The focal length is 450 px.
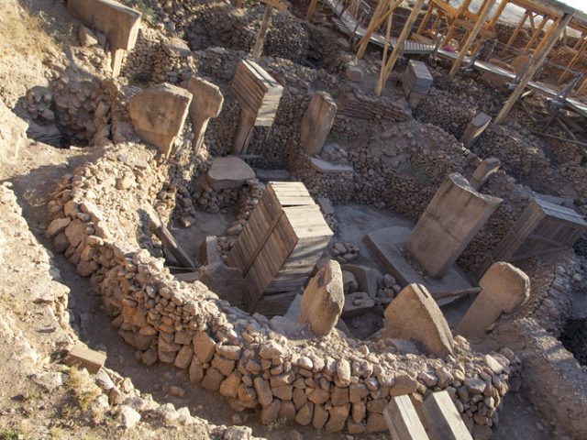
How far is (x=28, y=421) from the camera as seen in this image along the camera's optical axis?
10.3ft

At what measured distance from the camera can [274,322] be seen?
5285mm

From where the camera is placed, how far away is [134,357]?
4918 millimetres

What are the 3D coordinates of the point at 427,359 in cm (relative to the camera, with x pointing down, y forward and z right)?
(168, 537, 162)

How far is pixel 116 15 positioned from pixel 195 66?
1.87m

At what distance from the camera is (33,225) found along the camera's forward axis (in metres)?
5.31

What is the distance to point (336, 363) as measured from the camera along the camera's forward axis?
15.8 feet

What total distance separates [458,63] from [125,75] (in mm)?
9920

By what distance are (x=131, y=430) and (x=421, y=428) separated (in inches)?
84.4

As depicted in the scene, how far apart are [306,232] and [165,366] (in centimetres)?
245

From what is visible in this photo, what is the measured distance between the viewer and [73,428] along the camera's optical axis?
321 centimetres

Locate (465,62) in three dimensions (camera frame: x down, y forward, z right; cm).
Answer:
(-510, 1447, 557)

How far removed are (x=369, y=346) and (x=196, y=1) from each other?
1059 cm

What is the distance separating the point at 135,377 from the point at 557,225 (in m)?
8.32

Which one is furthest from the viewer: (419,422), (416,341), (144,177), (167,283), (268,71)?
(268,71)

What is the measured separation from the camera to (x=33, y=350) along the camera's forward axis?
3617 millimetres

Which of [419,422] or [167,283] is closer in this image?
[419,422]

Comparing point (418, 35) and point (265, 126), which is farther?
point (418, 35)

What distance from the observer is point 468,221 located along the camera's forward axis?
27.4 ft

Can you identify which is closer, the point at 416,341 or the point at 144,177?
the point at 416,341

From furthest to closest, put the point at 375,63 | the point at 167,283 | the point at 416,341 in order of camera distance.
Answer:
the point at 375,63 → the point at 416,341 → the point at 167,283

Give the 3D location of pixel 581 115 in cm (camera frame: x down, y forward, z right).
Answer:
(-316, 1357, 874)

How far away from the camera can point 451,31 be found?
15.0 meters
